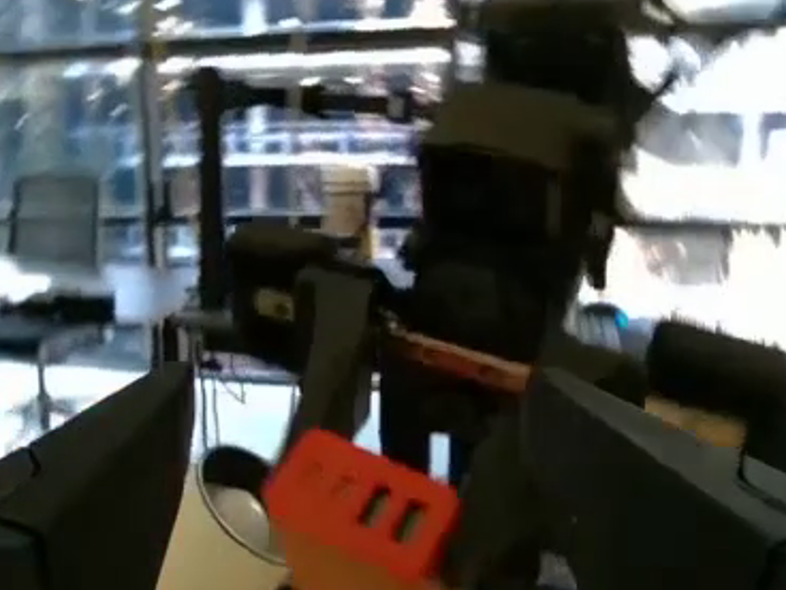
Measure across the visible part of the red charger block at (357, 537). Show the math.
Actual size ~ 4.7 cm
Endpoints: (266, 492), (434, 576)
Apparent size = sqrt((434 - 266)**2 + (576 - 492)**2) = 188 px
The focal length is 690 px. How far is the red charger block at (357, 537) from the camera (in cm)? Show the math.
Depth = focal length * actual size / apparent size = 690 * 4.7 / 188 = 17.2 cm
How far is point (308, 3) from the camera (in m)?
3.19
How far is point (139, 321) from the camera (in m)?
1.90
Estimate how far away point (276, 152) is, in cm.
310.5
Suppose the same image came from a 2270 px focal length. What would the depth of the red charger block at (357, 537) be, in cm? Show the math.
Depth = focal length * actual size / apparent size = 2270 * 4.7 / 188 = 56.8 cm
